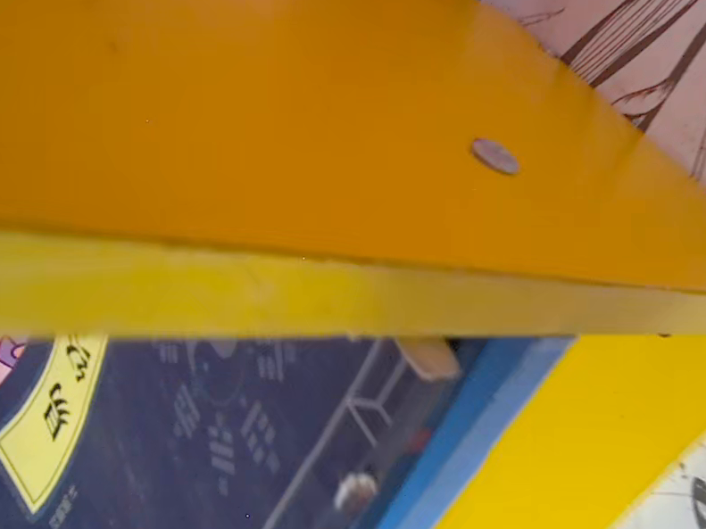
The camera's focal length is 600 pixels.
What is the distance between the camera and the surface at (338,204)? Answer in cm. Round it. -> 8 cm.
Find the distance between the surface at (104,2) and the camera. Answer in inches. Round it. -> The depth is 4 in.
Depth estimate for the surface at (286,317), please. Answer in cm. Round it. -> 7 cm.
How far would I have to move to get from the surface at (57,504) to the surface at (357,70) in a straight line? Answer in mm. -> Roughly 162 mm in a straight line.
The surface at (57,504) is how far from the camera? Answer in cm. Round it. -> The depth is 21 cm.
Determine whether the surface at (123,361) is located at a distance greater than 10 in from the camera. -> No.
